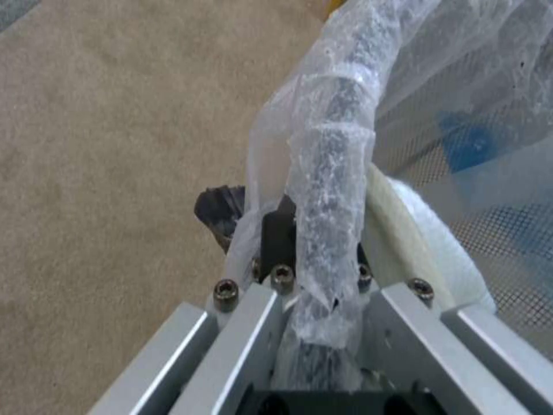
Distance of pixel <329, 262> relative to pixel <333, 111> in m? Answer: 0.037
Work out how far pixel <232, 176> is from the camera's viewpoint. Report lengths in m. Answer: 0.531
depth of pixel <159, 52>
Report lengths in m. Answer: 0.611
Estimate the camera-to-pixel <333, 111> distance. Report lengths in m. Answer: 0.092
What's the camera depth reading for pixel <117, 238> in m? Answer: 0.422
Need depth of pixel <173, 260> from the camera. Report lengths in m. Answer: 0.435
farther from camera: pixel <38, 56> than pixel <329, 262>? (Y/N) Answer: Y
